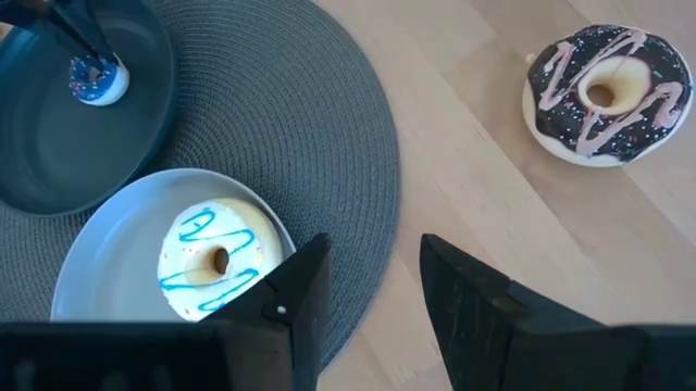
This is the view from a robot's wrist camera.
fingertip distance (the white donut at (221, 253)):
163 millimetres.
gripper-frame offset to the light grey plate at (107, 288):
Left: 200 millimetres; down: 109 millimetres; forward: 136 millimetres.
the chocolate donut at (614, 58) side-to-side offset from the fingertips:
Right: 140 millimetres.
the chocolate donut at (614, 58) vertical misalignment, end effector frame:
Up: 59 millimetres.
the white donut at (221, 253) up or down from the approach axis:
Down.
